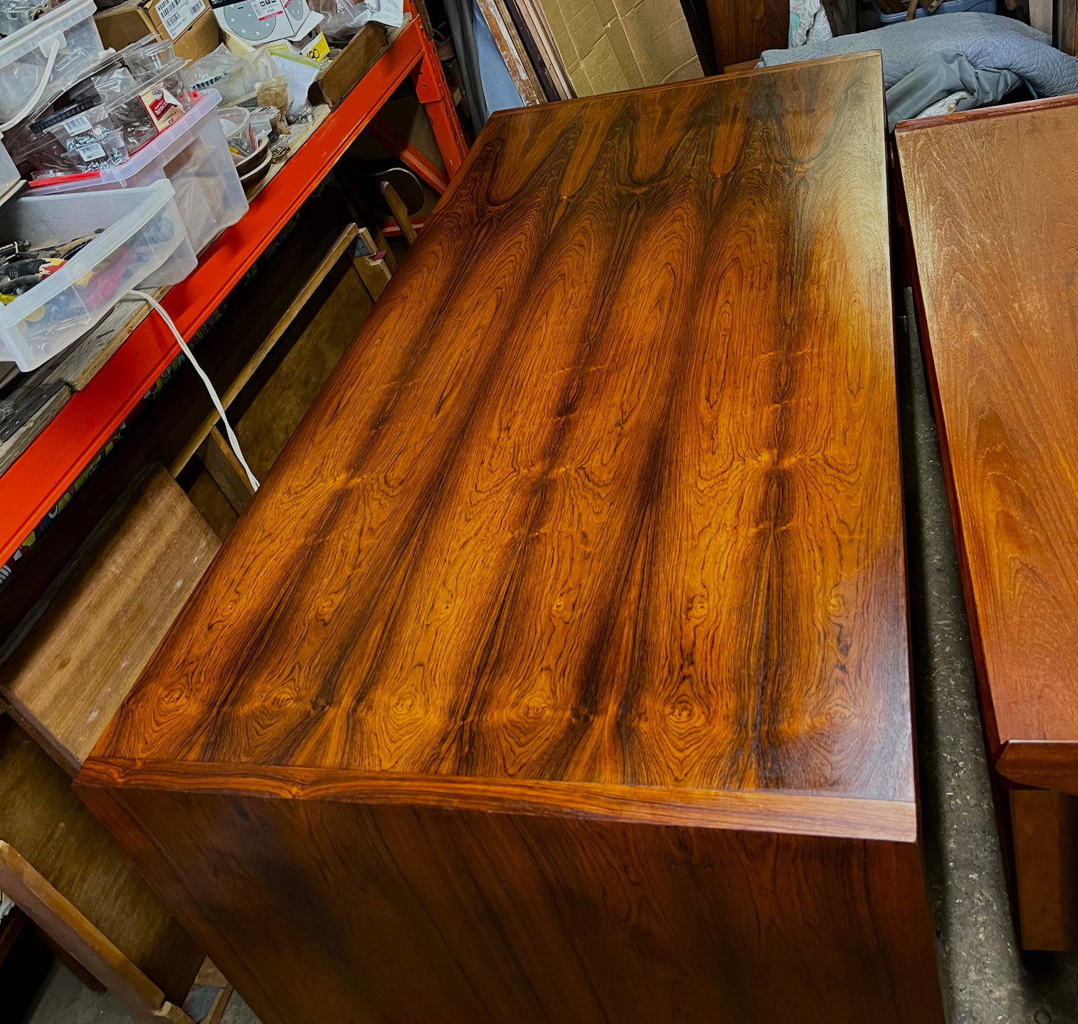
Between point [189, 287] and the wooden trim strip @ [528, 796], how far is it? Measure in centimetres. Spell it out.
eighty-seven centimetres
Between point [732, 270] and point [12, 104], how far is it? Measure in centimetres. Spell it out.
eighty-six centimetres
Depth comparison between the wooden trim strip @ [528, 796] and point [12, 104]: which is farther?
point [12, 104]
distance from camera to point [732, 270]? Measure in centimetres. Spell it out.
one hundred ninety-two centimetres
